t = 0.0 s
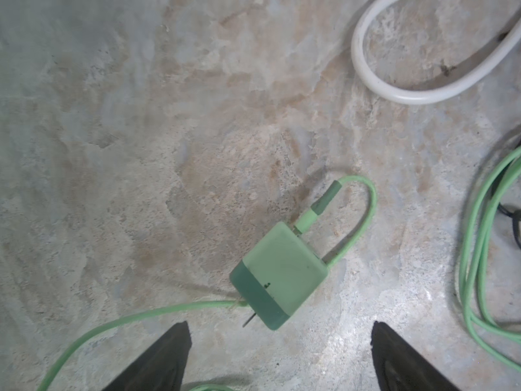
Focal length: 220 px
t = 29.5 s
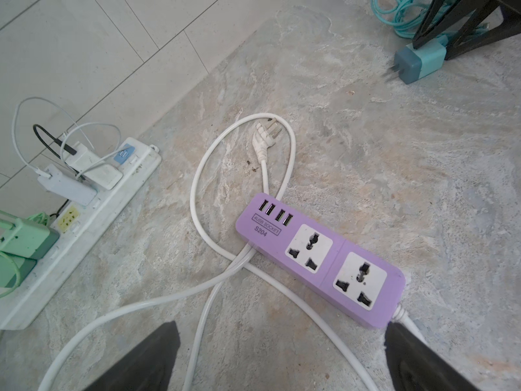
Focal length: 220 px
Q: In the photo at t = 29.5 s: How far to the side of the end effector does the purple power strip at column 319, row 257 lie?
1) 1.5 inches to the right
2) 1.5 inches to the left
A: 1)
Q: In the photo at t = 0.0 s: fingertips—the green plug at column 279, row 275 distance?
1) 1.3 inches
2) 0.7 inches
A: 1)
